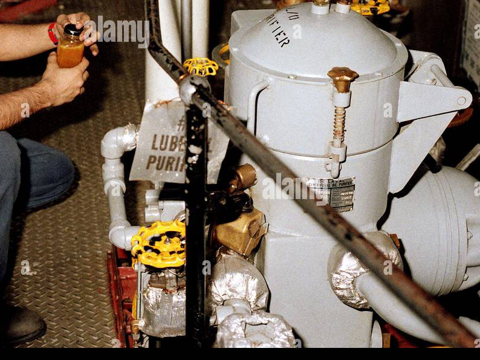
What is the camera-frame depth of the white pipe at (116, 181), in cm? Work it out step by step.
Opposite edges: (120, 127), (121, 249)
Real span across the view ≈ 32.6 cm
Apparent span = sqrt((121 - 120)^2 + (249 - 127)^2) = 122 px
Focal length ≈ 930 px
Distance from the camera = focal length * real span / apparent span = 930 * 32.6 / 122 = 248.5 cm
